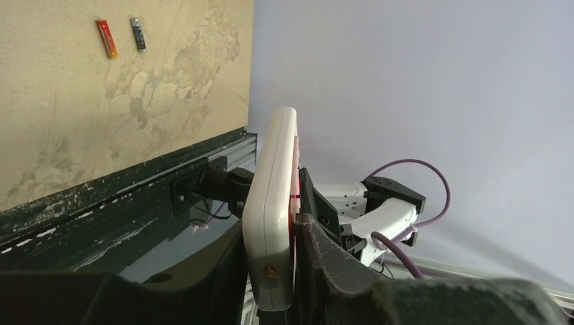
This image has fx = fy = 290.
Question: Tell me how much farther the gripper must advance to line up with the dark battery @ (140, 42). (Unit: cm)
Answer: 30.3cm

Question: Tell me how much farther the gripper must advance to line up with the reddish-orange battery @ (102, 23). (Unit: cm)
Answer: 26.3cm

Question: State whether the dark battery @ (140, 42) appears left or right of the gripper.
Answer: left

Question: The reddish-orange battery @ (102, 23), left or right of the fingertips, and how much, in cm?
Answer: 20.9cm left

